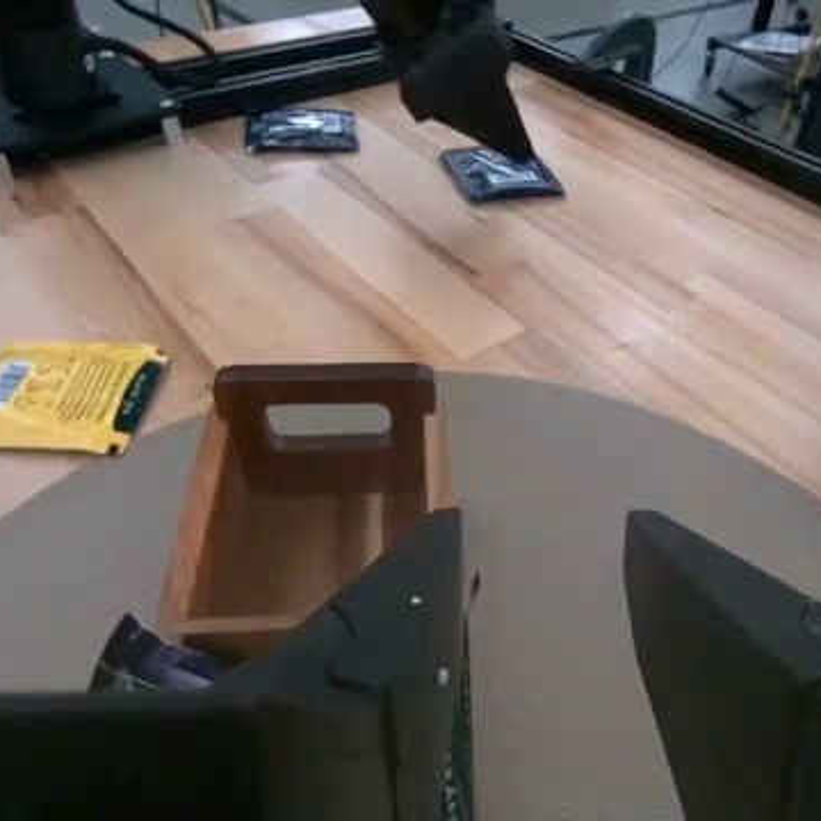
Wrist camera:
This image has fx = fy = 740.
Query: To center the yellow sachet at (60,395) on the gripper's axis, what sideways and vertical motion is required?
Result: 7.3 in to the left, 1.7 in down
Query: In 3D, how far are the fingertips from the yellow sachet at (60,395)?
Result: 10.6 in
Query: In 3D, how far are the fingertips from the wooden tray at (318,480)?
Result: 6.6 in
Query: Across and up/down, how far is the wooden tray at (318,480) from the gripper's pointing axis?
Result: 2.7 in to the left, 2.3 in down
